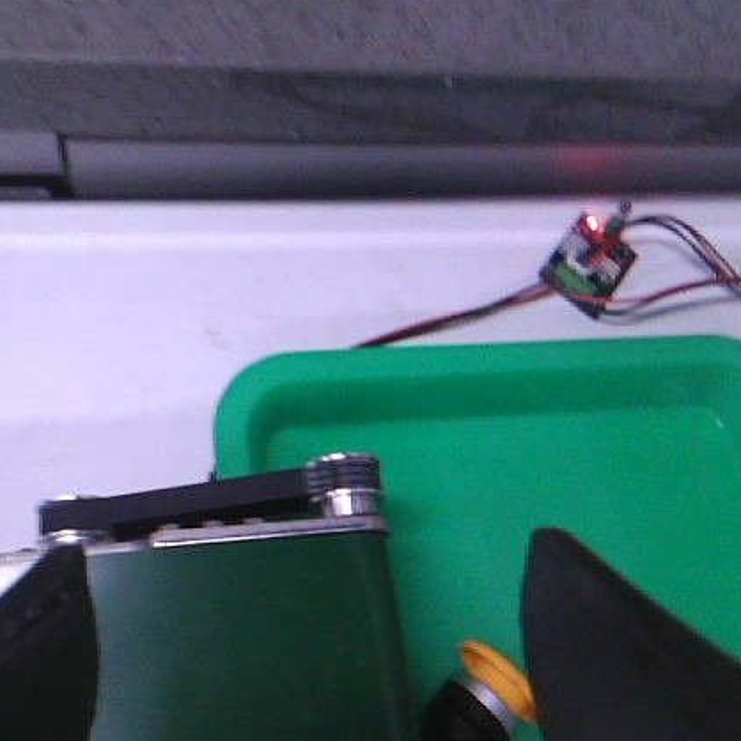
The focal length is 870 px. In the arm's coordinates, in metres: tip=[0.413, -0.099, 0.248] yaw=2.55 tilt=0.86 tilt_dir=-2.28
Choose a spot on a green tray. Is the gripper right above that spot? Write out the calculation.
Green tray: at (672, 449)
Going straight down, the gripper lands at: (253, 736)
Offset right in the image: about 0.191 m
Offset up in the image: about 0.125 m
Image right, in the arm's axes = (cos(yaw), sin(yaw)) = (cos(2.55), sin(2.55)) = (-0.830, 0.558)
Image up, in the arm's axes = (-sin(yaw), cos(yaw)) = (-0.558, -0.830)
Move = offset right * image right + offset up * image up = 0.191 * (-0.830, 0.558) + 0.125 * (-0.558, -0.830) = (-0.228, 0.003) m
Goal = tip + move = (0.413, -0.099) + (-0.228, 0.003) = (0.185, -0.096) m
Distance to move = sqrt((-0.228)^2 + 0.003^2) = 0.228 m
Lined up (within 0.02 m)? 0.228 >= 0.02, so no
